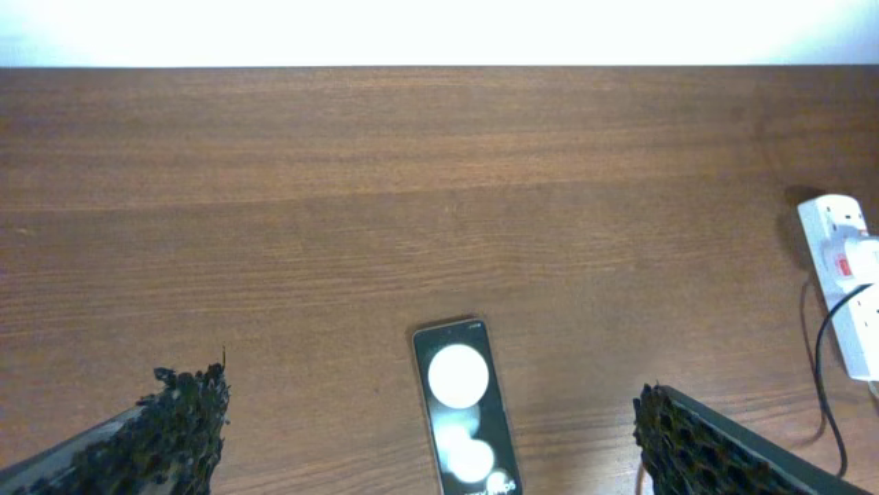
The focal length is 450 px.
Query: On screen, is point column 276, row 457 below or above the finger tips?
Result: Below
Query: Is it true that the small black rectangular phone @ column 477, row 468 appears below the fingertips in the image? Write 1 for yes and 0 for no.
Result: 1
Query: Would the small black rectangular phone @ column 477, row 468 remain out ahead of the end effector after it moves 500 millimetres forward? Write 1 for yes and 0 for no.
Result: 0
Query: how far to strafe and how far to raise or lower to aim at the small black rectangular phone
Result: Right: 34 millimetres, down: 281 millimetres
